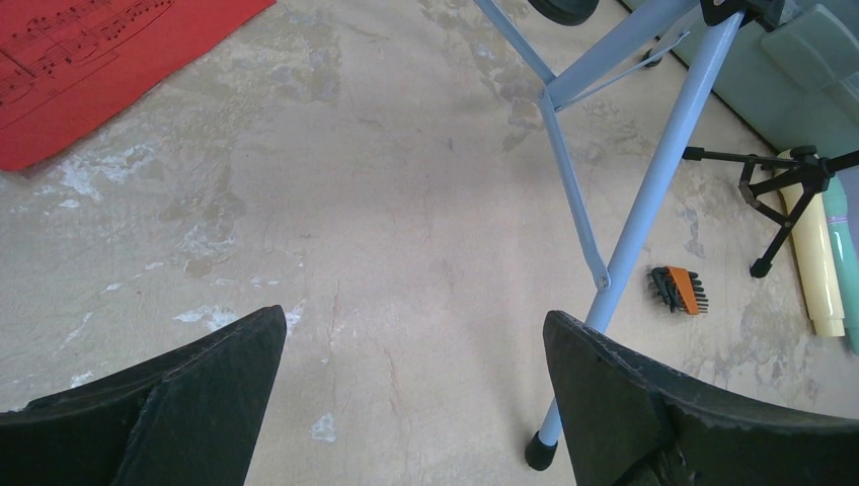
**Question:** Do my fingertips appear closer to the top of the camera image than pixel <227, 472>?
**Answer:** yes

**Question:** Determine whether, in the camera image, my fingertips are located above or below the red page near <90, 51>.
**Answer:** below

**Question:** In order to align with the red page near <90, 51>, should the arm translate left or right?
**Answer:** left

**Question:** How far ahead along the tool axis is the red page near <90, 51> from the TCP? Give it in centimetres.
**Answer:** 18.5 centimetres

